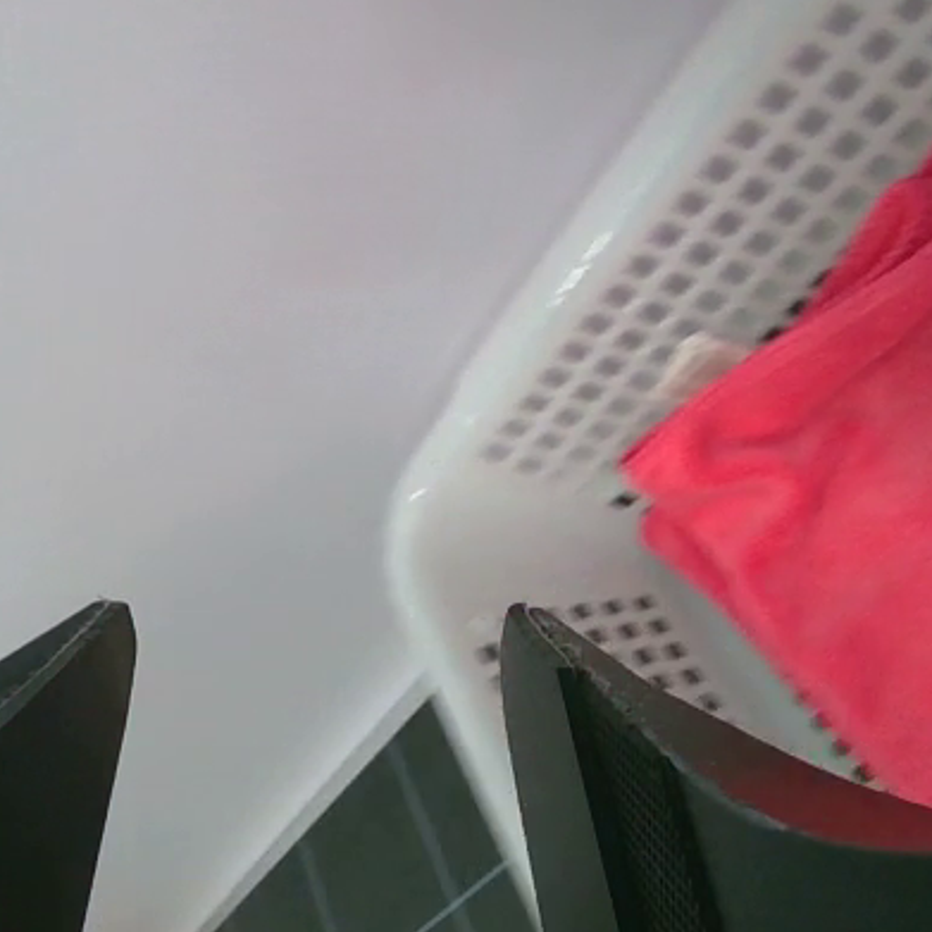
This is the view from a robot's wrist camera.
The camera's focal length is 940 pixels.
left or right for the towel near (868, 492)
Right, I think.
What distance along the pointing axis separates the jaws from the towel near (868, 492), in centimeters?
9.1 centimeters in the pointing direction.
